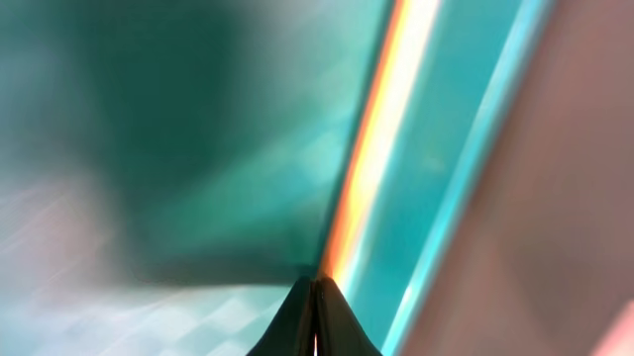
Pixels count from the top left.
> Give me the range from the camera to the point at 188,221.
7.9 cm
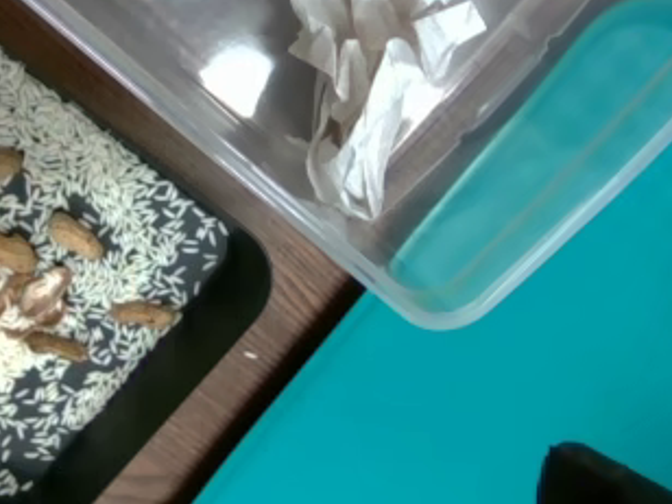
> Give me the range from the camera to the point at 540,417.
38.7 cm
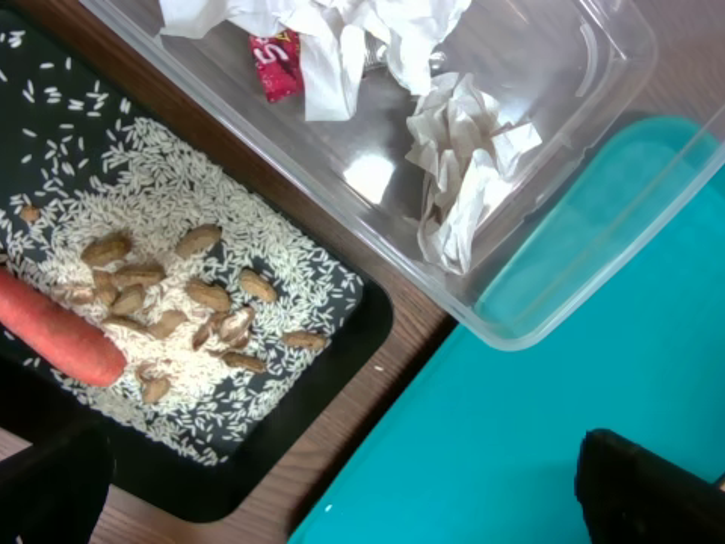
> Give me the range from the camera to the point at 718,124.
20.7 cm
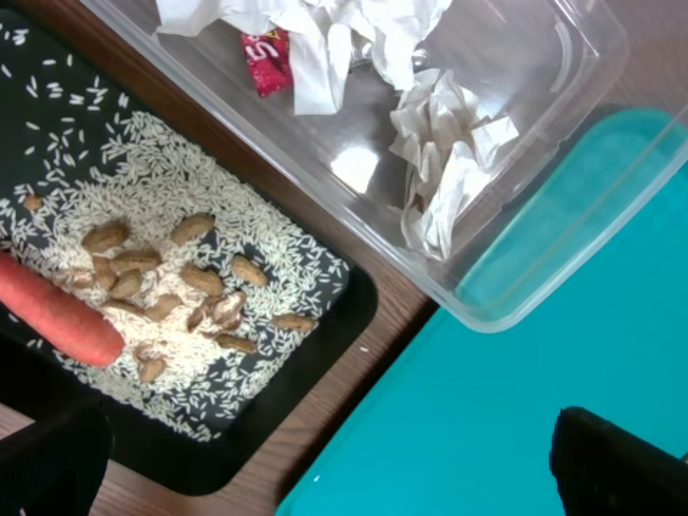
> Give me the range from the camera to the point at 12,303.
25.8 cm
